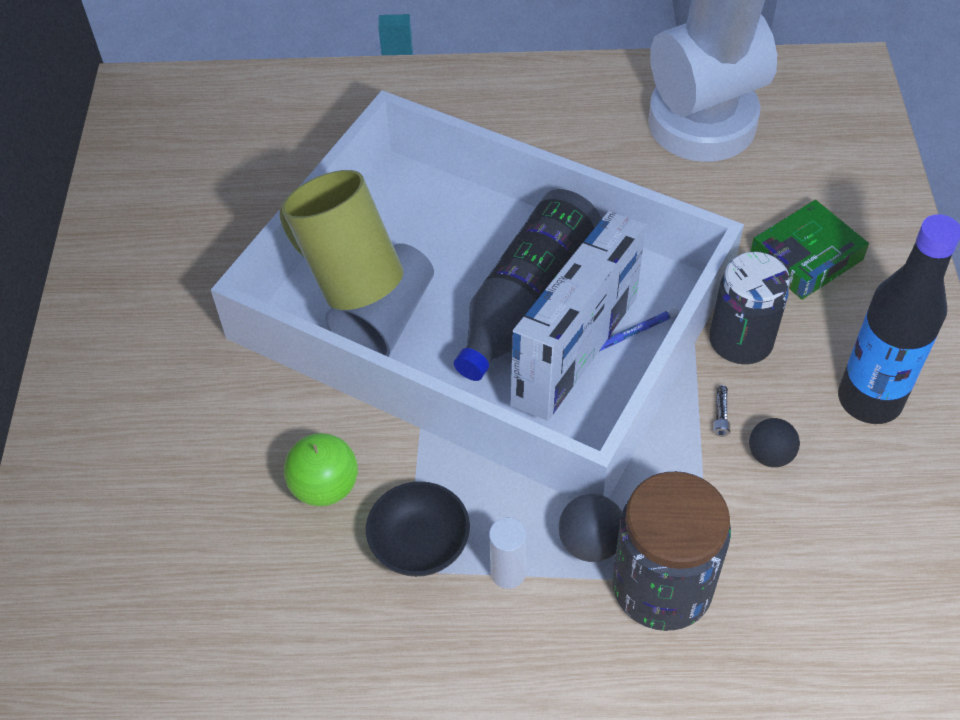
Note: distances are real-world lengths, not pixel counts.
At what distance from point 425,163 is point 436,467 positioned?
14.71 inches

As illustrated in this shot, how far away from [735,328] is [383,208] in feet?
1.287

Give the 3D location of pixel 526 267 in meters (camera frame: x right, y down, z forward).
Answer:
(0.043, -0.086, 1.141)

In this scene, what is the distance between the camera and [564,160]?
1213 millimetres

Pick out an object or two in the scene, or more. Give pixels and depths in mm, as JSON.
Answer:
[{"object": "ball", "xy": [590, 527], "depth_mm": 1001}, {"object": "cylinder", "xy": [508, 552], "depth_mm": 975}]

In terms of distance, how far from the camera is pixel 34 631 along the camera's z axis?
1017 mm

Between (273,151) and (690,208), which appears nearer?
(690,208)

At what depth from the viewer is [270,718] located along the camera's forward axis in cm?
97.0

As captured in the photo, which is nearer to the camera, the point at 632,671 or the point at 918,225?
the point at 632,671

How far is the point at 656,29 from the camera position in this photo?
2.877 meters

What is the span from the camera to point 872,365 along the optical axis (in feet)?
3.465

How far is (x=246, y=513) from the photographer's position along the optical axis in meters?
1.077

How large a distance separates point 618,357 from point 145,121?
0.603 meters

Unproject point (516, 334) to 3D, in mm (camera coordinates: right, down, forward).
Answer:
(31, -21, 1032)

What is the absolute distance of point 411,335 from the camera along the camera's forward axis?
3.879 ft

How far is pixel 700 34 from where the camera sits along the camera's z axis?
3.959 feet

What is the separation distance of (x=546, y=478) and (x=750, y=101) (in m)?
0.504

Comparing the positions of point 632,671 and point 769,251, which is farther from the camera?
point 769,251
